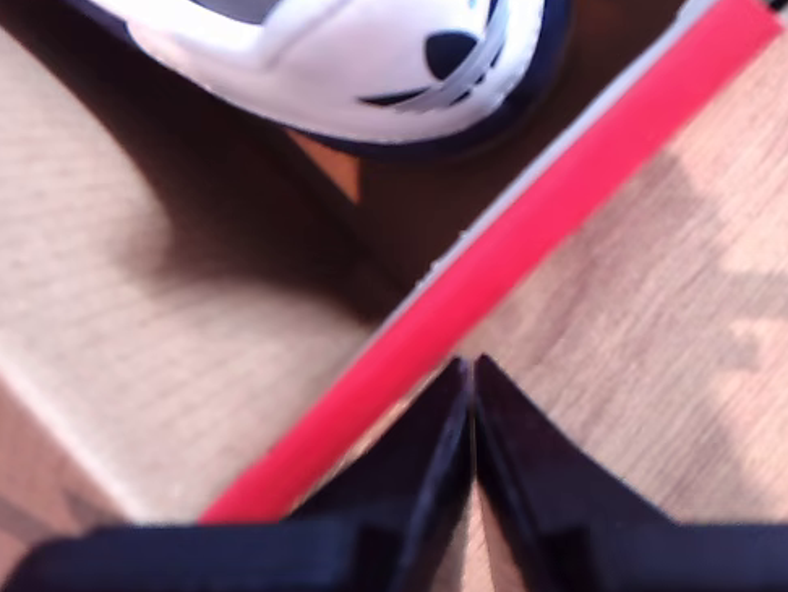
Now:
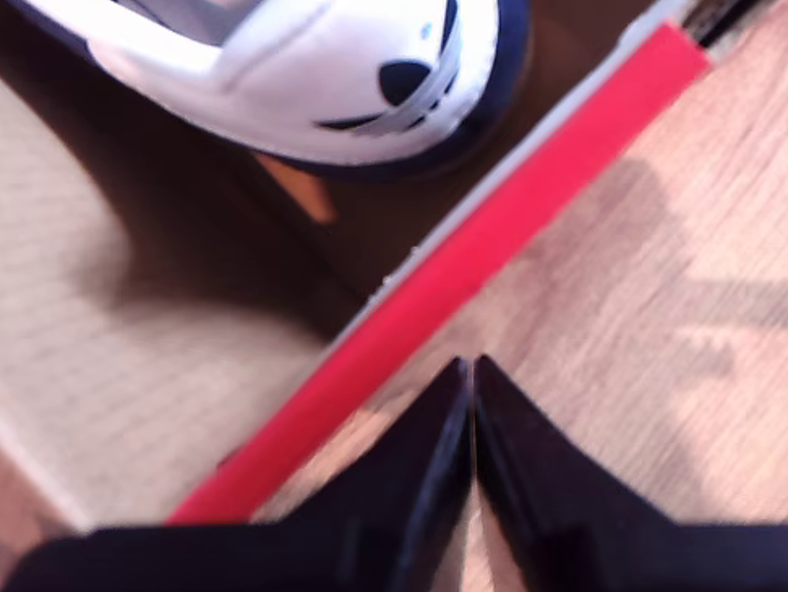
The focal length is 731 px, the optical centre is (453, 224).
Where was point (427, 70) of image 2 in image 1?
[473, 42]
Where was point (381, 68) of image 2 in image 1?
[428, 40]
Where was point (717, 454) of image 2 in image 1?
[759, 436]
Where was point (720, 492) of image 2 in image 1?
[762, 474]
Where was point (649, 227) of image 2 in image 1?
[694, 204]
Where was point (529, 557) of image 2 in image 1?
on the gripper
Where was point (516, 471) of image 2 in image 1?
on the gripper
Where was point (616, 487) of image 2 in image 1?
on the gripper
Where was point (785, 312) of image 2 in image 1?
out of view
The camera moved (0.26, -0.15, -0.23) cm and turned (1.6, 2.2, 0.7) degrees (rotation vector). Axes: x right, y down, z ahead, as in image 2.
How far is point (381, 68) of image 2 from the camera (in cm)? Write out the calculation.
In image 1: (428, 40)
Lens distortion: small
Corrected for the turn = (428, 40) rotated by (-1.6, -2.2, -0.7) degrees = (398, 62)
Shift in x = 398 - 381 = 17 px
Pixels from centre = 398 - 453 = -55 px
Depth = (focal length × move right - pixels from centre × move ahead) / shift = (731 × 0.26 - (-55) × (-0.23)) / 17 = (190.06 - 12.65) / 17 = 177.41 / 17 = 10.4 cm
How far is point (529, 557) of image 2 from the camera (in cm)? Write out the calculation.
In image 1: it moves with the camera, so can't triangulate
Estimated depth ≈ 8.1 cm
